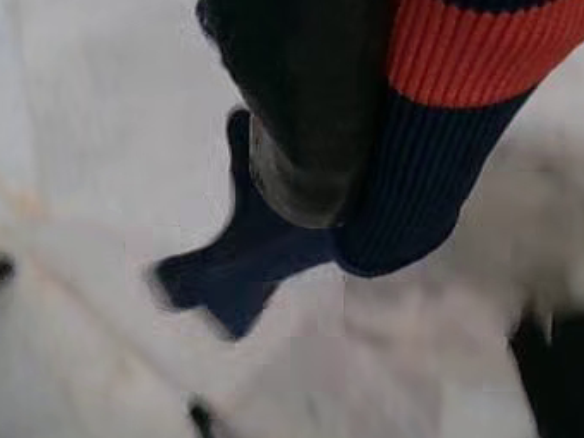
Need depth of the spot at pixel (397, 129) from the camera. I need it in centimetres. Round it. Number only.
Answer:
7
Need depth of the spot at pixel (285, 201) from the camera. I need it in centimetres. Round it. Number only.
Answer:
8
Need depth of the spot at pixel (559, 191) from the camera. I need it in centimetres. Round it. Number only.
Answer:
77
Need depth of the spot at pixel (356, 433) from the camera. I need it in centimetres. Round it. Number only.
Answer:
88
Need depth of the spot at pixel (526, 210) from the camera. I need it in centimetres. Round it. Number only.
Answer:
77
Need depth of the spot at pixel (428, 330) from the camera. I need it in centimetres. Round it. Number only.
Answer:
83
